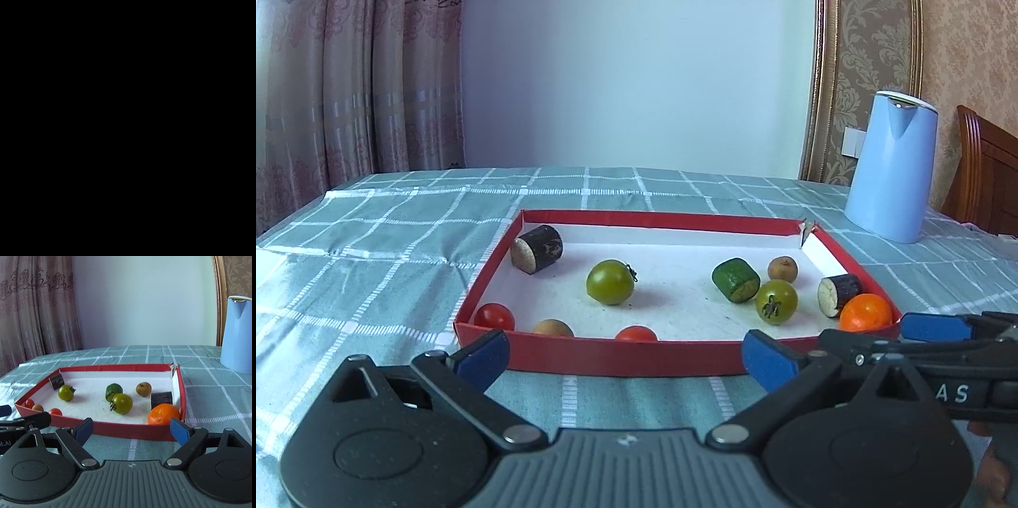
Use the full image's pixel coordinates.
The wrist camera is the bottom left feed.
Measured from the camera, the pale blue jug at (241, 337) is 30.5 centimeters away.
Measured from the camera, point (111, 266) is 93.9 centimeters away.
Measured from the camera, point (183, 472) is 4.8 centimeters away.
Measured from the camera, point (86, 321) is 128.7 centimeters away.
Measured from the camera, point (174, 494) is 3.6 centimeters away.
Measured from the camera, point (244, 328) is 28.7 centimeters away.
